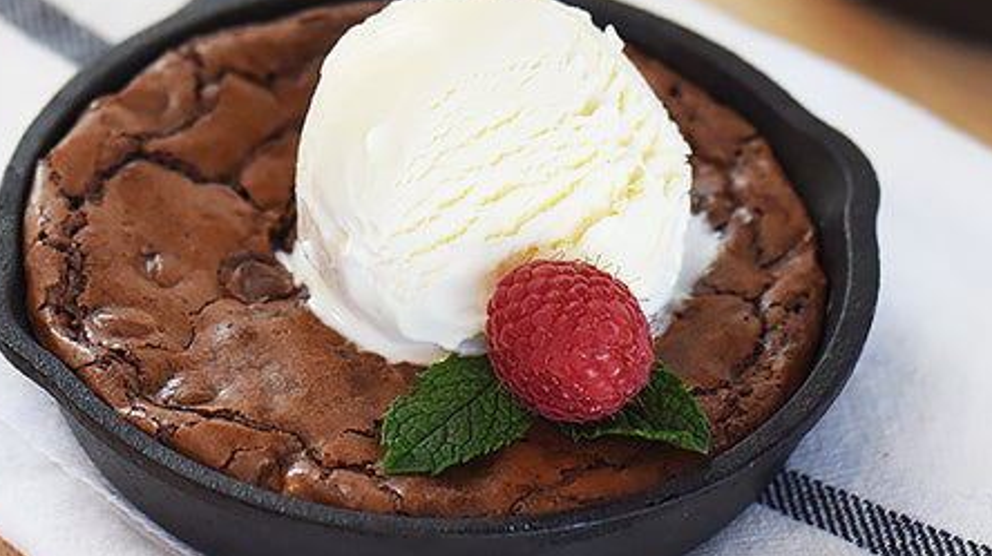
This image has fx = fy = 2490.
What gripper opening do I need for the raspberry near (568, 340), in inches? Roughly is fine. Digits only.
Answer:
1
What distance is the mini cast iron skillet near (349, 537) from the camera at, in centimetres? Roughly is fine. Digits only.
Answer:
34
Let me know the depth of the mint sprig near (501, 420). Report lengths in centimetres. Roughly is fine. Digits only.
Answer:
35
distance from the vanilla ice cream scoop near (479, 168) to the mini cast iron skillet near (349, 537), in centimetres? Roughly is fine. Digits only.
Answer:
6
